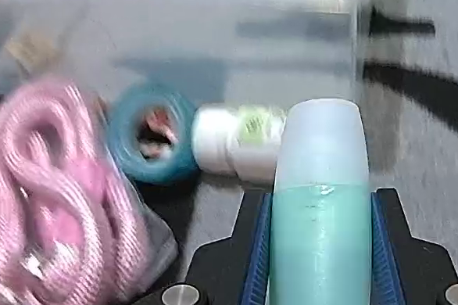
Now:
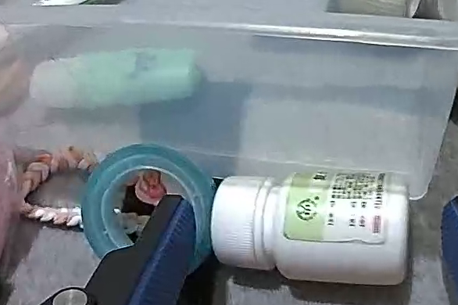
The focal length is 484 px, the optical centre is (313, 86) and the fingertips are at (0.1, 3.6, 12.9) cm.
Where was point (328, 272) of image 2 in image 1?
[265, 168]
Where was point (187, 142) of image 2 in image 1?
[180, 86]
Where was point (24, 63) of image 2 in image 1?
[57, 40]
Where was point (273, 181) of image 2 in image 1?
[234, 107]
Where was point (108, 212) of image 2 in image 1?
[127, 137]
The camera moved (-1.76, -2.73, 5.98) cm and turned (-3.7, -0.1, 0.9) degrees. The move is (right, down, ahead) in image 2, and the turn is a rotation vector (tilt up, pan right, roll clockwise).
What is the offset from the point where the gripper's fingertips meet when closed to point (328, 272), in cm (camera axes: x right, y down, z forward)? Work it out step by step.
Match in image 1: (265, 168)
Lens distortion: large, but it mostly cancels out here
Corrected for the turn = (265, 168) rotated by (3.7, 0.1, -0.9) degrees = (267, 137)
Parallax in y = 137 − 272 = -135 px
Pixels from centre = 137 − 86 = 51 px
Depth = (focal length × move down − pixels from centre × move ahead) ÷ parallax = (484 × (-2.73) − 51 × 5.98) ÷ (-135) = (-1321.32 − 304.98) ÷ (-135) = -1626.3 ÷ (-135) = 12.0 cm
Right of the camera ≈ 0.4 cm
Down from the camera ≈ 4.9 cm
From the fingertips = (right, down, depth) − fingertips = (0.4, 4.9, 12.0) − (0.1, 3.6, 12.9) = (0.3, 1.3, -0.9) cm
Between the fingers? yes
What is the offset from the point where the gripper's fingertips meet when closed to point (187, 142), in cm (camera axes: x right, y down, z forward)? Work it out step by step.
Match in image 1: (180, 86)
Lens distortion: small
Corrected for the turn = (180, 86) rotated by (3.7, 0.1, -0.9) degrees = (180, 57)
Parallax in y = 57 − 142 = -85 px
Pixels from centre = 57 − 86 = -29 px
Depth = (focal length × move down − pixels from centre × move ahead) ÷ parallax = (484 × (-2.73) − (-29) × 5.98) ÷ (-85) = (-1321.32 − (-173.42)) ÷ (-85) = -1147.9 ÷ (-85) = 13.5 cm
Right of the camera = (x − centre x) × depth ÷ focal length = (187 − 313) × 13.5 ÷ 484 = -3.5 cm
Down from the camera = (y − centre y) × depth ÷ focal length = (142 − 86) × 13.5 ÷ 484 = 1.6 cm
From the fingertips = (right, down, depth) − fingertips = (-3.5, 1.6, 13.5) − (0.1, 3.6, 12.9) = (-3.6, -2.0, 0.6) cm
Between the fingers? no
